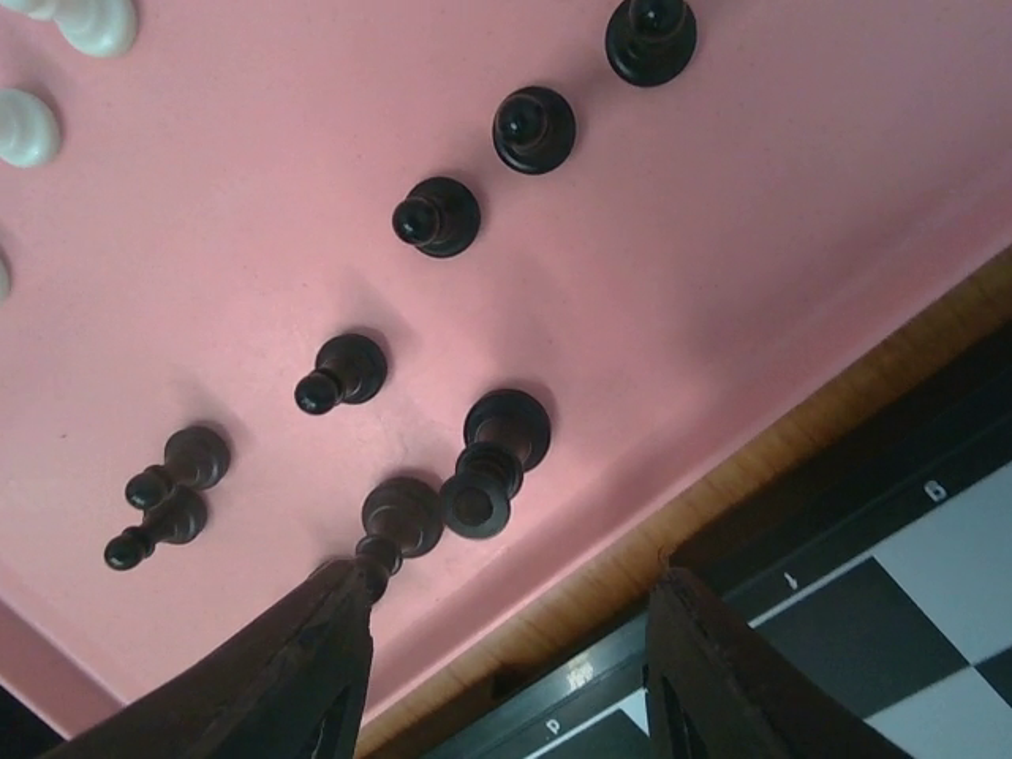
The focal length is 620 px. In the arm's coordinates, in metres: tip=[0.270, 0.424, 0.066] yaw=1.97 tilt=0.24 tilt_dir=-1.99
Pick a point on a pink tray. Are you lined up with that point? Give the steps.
Pink tray: at (747, 217)
Going straight down, the gripper lands at: (549, 476)
Gap right in the picture: about 0.037 m
Gap up in the picture: about 0.056 m
Picture right, in the arm's axes = (cos(yaw), sin(yaw)) = (cos(1.97), sin(1.97)) = (-0.389, 0.921)
Picture up, in the arm's axes = (-sin(yaw), cos(yaw)) = (-0.921, -0.389)
Move = gap right * picture right + gap up * picture up = 0.037 * (-0.389, 0.921) + 0.056 * (-0.921, -0.389) = (-0.066, 0.012) m
New position = tip + move = (0.270, 0.424) + (-0.066, 0.012) = (0.204, 0.436) m
Length of the move = sqrt((-0.066)^2 + 0.012^2) = 0.067 m
Lined up (within 0.02 m)? 0.067 >= 0.02, so no
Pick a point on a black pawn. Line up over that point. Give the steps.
Black pawn: at (652, 32)
Going straight down, the gripper lands at: (549, 476)
Gap right in the picture: about 0.017 m
Gap up in the picture: about 0.084 m
Picture right, in the arm's axes = (cos(yaw), sin(yaw)) = (cos(1.97), sin(1.97)) = (-0.389, 0.921)
Picture up, in the arm's axes = (-sin(yaw), cos(yaw)) = (-0.921, -0.389)
Move = gap right * picture right + gap up * picture up = 0.017 * (-0.389, 0.921) + 0.084 * (-0.921, -0.389) = (-0.084, -0.017) m
New position = tip + move = (0.270, 0.424) + (-0.084, -0.017) = (0.186, 0.407) m
Length of the move = sqrt((-0.084)^2 + (-0.017)^2) = 0.086 m
Lined up to begin with (within 0.02 m)? 0.086 >= 0.02, so no
